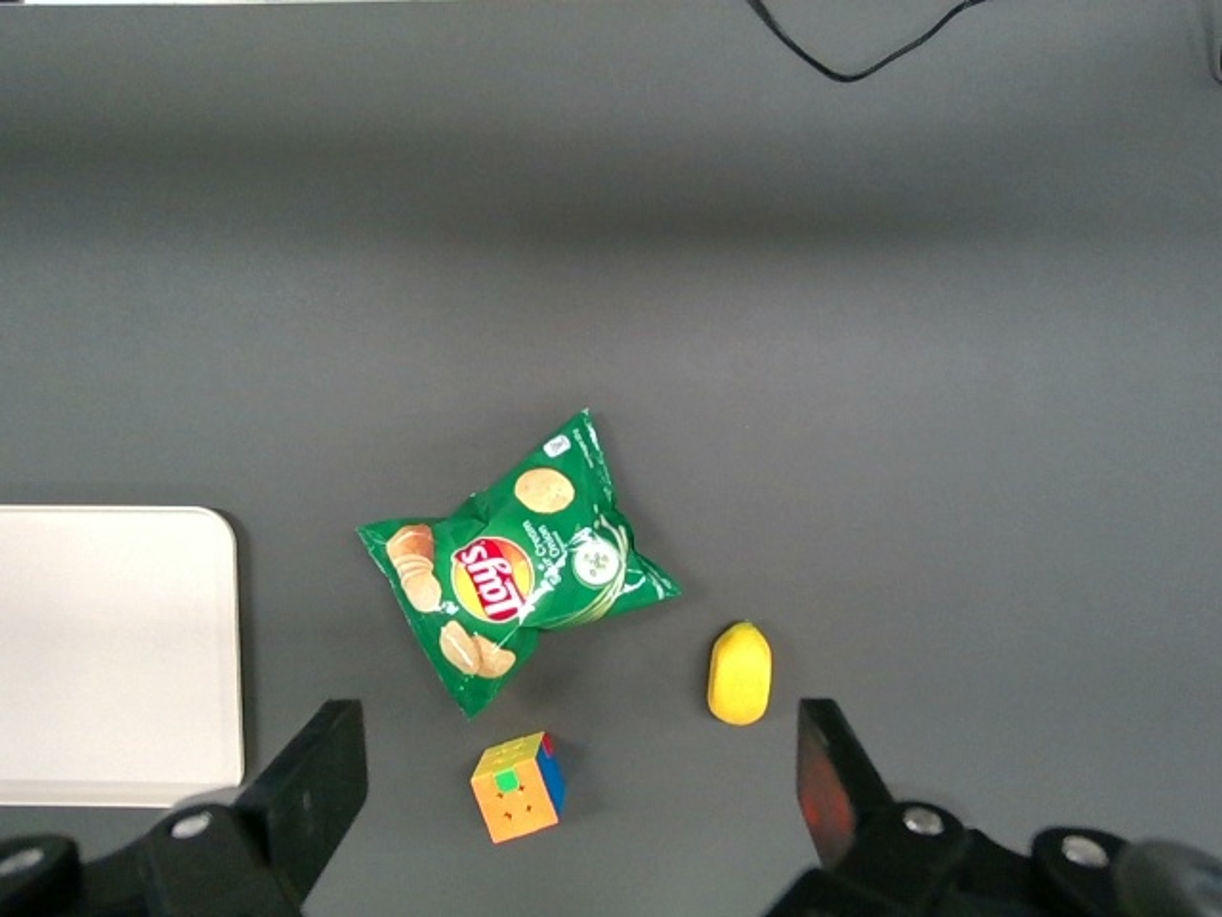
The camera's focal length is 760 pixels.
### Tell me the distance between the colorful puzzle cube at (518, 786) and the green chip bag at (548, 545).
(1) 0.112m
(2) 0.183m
(2) 0.183m

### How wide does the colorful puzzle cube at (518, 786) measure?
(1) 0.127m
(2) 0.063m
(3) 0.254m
(2) 0.063m

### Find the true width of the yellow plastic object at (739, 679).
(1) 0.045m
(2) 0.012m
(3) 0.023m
(1) 0.045m

